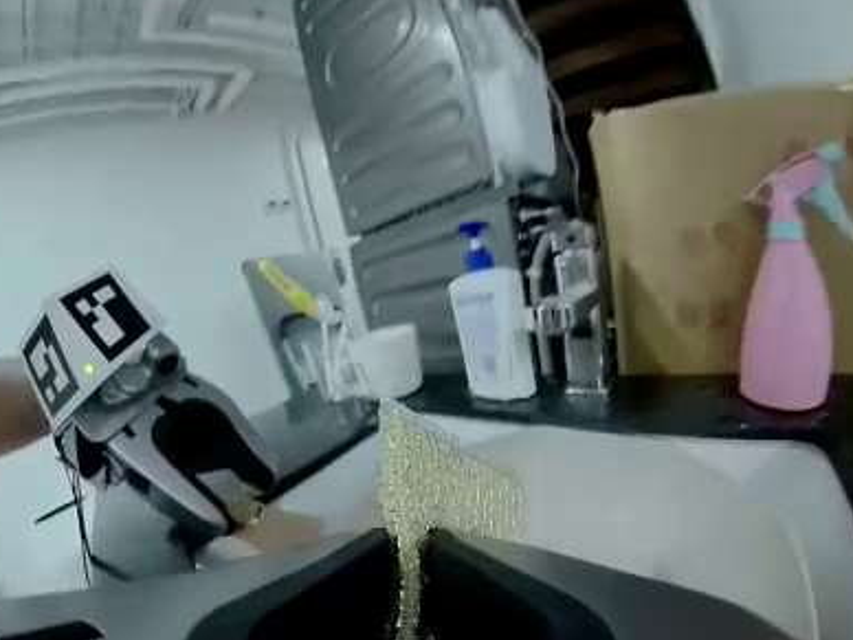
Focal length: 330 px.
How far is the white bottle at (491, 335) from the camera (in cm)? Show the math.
Physical size ≈ 20.1 cm
Edges: (477, 224), (500, 398)
Apparent size = √((500 - 477)² + (398 - 224)²) = 176 px
Depth = focal length · physical size / apparent size = 330 · 20.1 / 176 = 37.7 cm
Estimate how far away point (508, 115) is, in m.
0.60
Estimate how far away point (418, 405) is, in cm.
43.4
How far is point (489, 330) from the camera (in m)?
0.36
